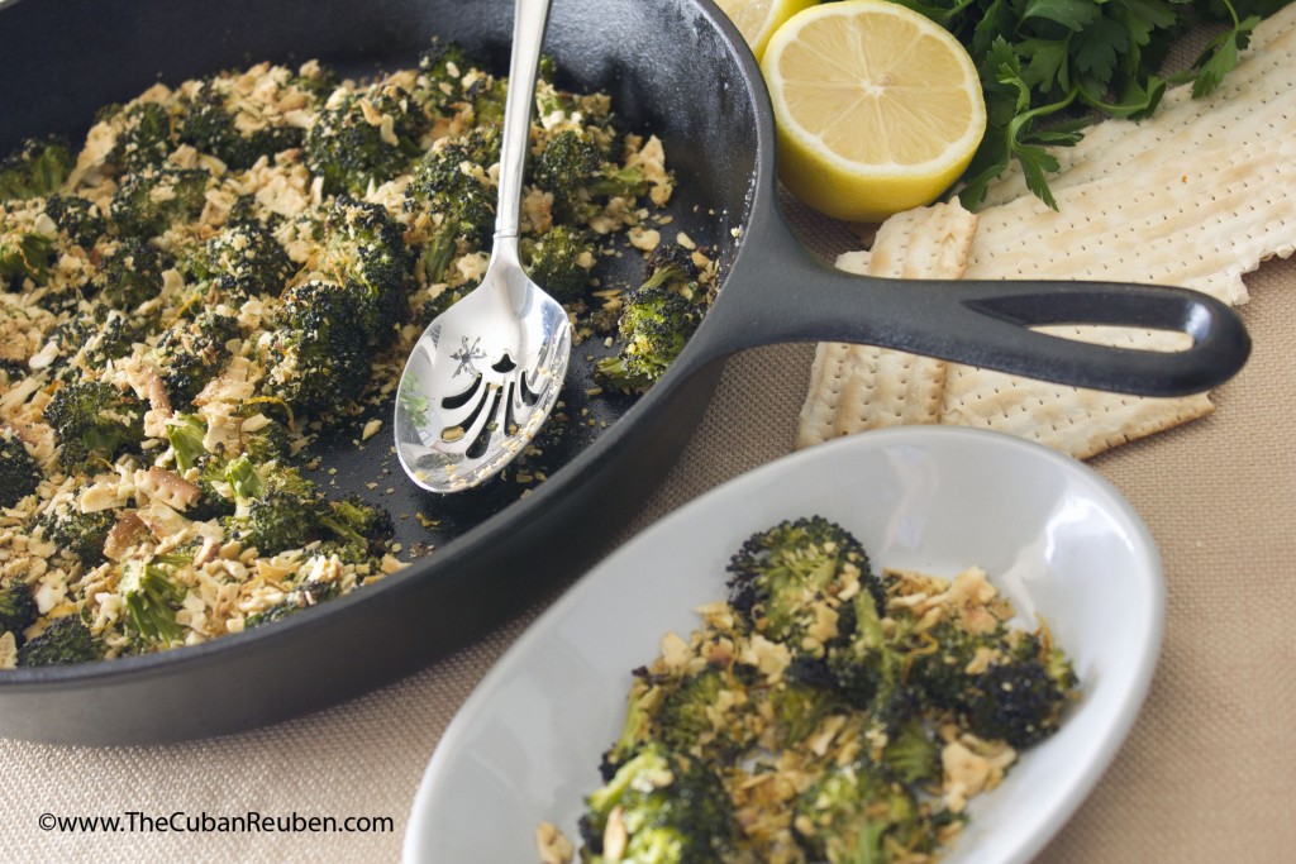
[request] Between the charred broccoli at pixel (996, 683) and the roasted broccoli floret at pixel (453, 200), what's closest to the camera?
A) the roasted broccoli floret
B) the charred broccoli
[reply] B)
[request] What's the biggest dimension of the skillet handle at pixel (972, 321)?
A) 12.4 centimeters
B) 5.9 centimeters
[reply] A)
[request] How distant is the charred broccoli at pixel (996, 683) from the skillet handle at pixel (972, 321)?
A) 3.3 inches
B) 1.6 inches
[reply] A)
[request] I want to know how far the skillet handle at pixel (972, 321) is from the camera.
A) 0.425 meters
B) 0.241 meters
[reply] A)
